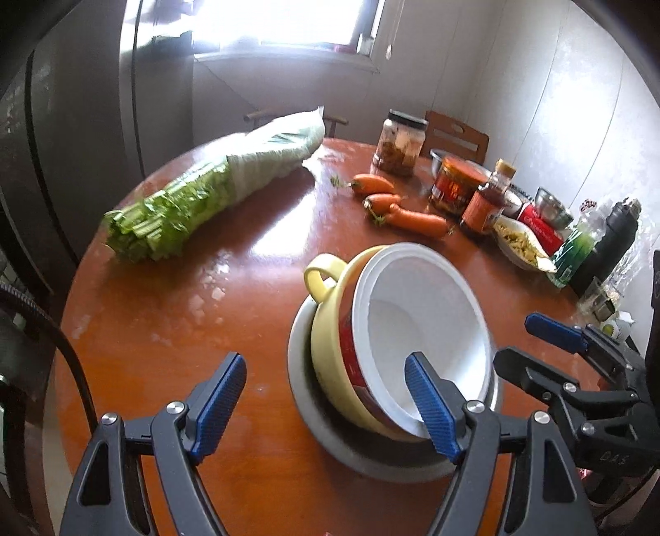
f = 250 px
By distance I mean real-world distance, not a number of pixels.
Euclidean the spot at pixel (498, 359)–the spot at pixel (187, 385)	214 millimetres
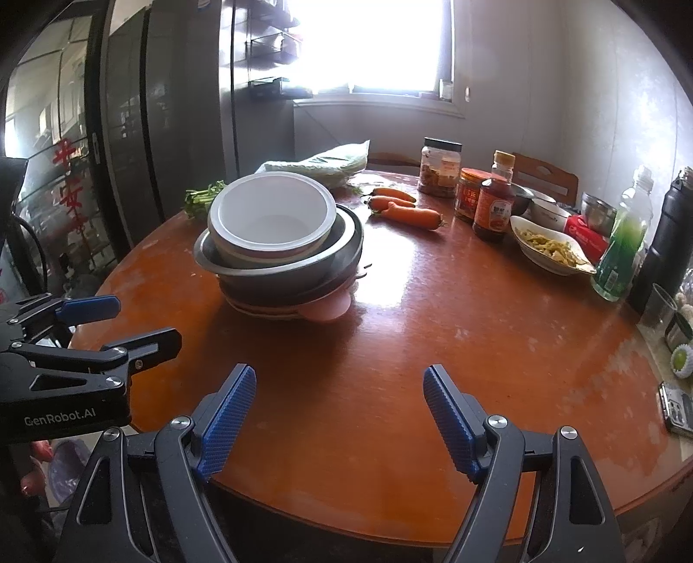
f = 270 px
Euclidean the spot at pixel (128, 250)–the spot at pixel (399, 449)	1890 millimetres
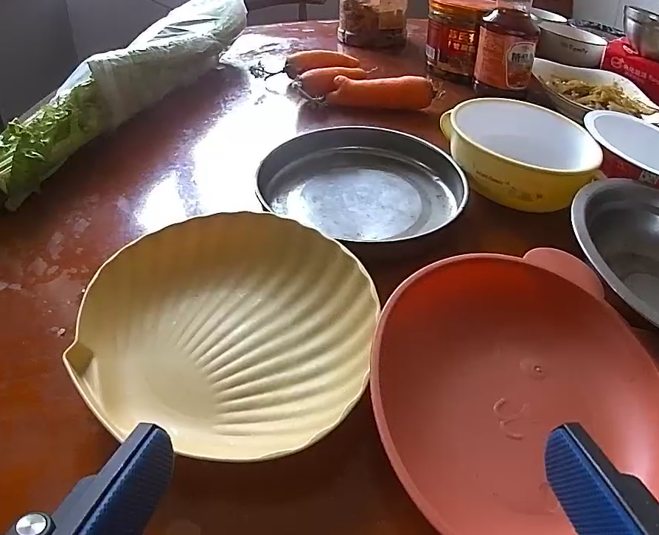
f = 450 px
Euclidean the spot at pixel (343, 303)–the spot at pixel (121, 144)	302 millimetres
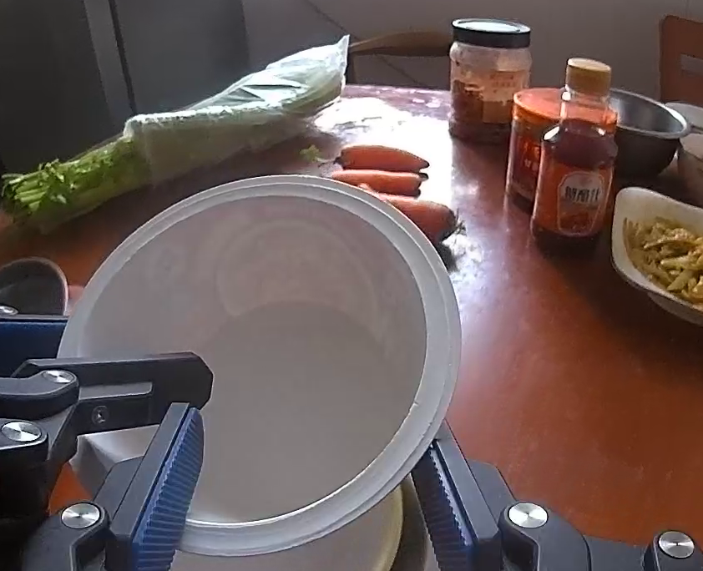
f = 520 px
Euclidean the spot at pixel (321, 273)–the spot at pixel (287, 203)	26 millimetres
